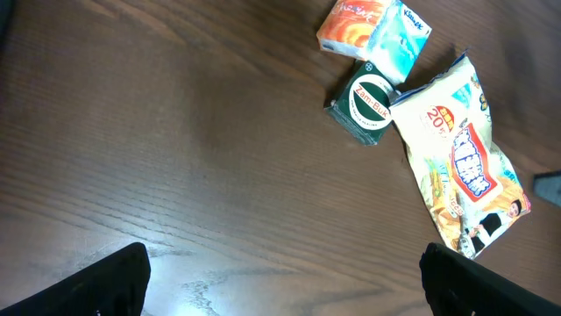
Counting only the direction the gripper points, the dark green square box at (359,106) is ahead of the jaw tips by 20.6 cm.
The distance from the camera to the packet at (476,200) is 32.2 cm.
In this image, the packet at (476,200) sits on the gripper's right.
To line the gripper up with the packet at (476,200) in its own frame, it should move 22.1 cm to the right and 11.2 cm down.
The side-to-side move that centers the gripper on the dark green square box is 7.7 cm to the right.
